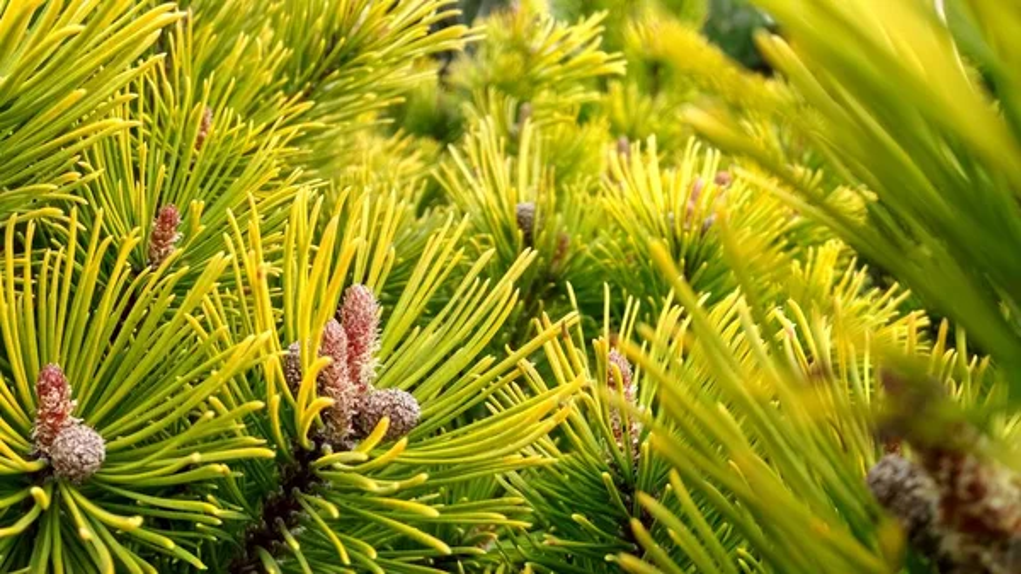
1. Actual length of the new spring growth at (354, 373), please.
(1) 2.8 centimeters
(2) 4.5 centimeters
(1)
2. Camera-to-new spring growth at (354, 373) range?
(1) 46.4 centimeters
(2) 28.8 centimeters
(2)
